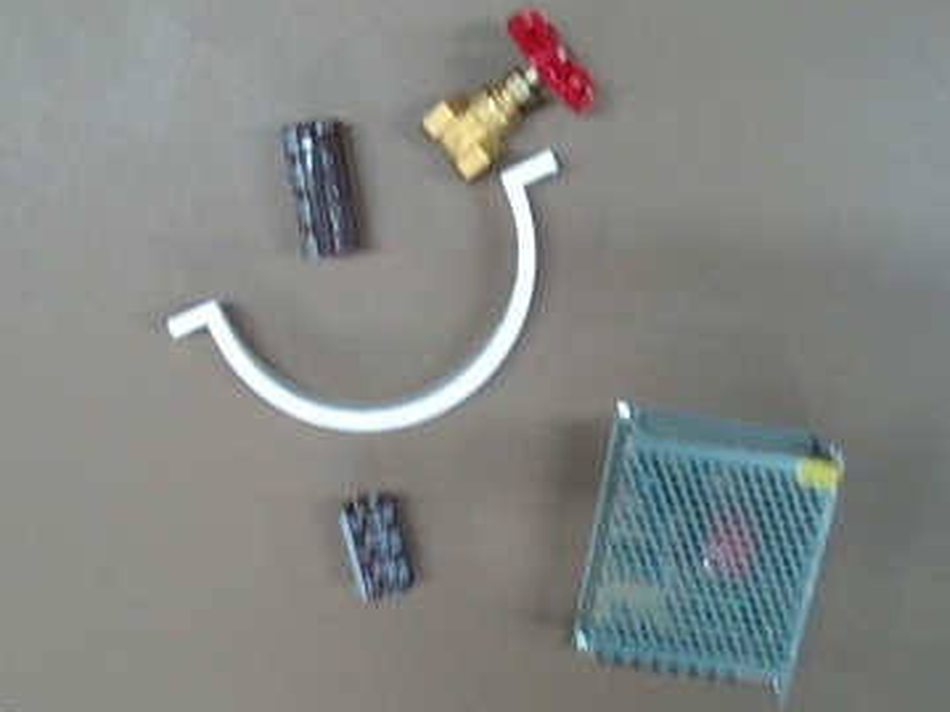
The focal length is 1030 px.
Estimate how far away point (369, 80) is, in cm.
48.4
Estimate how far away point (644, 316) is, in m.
0.499
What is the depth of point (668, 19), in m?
0.470
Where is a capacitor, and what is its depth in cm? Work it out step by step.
Position in the image: (321, 191)
Endpoints: (311, 120), (330, 256)
Size in the image = sqrt((330 - 311)**2 + (256 - 120)**2) = 137 px
Physical size ~ 6.2 cm
Distance = focal length * physical size / size in the image = 1030 * 6.2 / 137 = 46.6 cm
